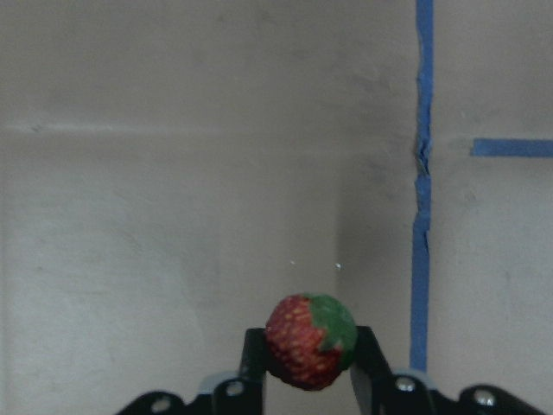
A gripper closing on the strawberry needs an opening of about 31 mm.
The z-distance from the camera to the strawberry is 136 mm.
